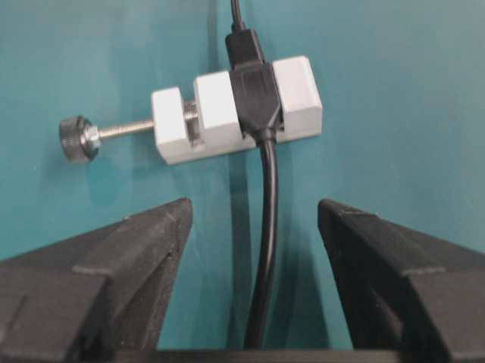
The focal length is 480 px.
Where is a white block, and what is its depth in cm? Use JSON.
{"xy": [301, 107], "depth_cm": 16.3}
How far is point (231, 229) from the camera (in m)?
0.179
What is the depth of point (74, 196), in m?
0.193
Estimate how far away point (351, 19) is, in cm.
21.7
